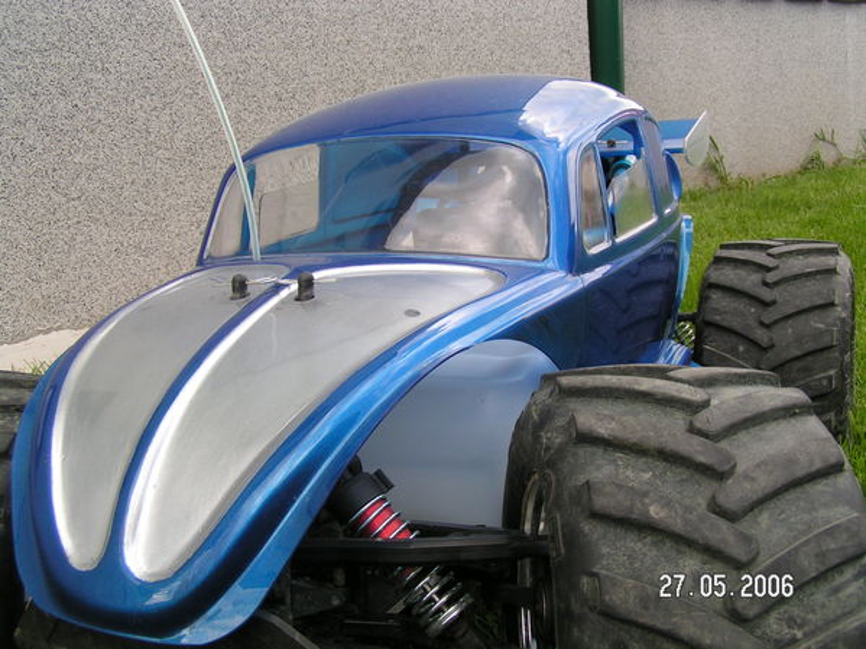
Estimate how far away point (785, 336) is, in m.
0.762
